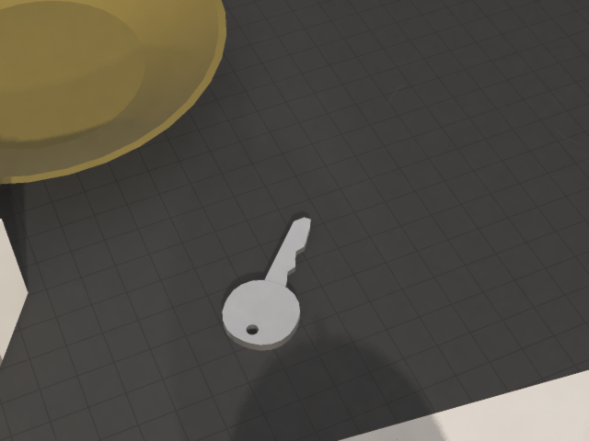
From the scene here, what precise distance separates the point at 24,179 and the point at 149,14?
0.355ft

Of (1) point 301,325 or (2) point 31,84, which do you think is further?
(2) point 31,84

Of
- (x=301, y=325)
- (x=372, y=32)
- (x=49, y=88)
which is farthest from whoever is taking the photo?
(x=372, y=32)

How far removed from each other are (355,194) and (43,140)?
0.389 ft

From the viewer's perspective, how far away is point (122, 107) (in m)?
0.40

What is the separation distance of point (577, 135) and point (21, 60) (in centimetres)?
22.1

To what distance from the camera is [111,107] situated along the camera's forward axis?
0.40 m

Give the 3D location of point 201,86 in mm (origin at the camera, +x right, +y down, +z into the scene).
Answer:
(-34, -49, 380)

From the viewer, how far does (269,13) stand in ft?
1.44

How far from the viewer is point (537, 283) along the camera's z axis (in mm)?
352

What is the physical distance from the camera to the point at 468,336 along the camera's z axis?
13.35 inches

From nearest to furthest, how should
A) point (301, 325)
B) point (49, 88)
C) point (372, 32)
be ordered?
point (301, 325) → point (49, 88) → point (372, 32)

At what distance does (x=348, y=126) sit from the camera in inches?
15.70

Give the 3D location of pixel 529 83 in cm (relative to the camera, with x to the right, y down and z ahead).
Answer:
(9.4, -5.5, 41.3)

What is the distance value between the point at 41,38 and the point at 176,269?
0.428 ft

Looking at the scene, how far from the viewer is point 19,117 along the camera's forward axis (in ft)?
1.30

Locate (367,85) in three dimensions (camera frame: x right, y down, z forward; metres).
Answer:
(0.029, -0.054, 0.413)

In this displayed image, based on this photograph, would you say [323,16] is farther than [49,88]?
Yes

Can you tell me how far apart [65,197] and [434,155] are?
137mm

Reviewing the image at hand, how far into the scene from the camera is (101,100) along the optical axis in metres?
0.40

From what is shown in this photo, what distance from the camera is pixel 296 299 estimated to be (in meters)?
0.34

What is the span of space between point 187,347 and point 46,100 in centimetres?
12.5

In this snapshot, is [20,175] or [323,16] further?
[323,16]
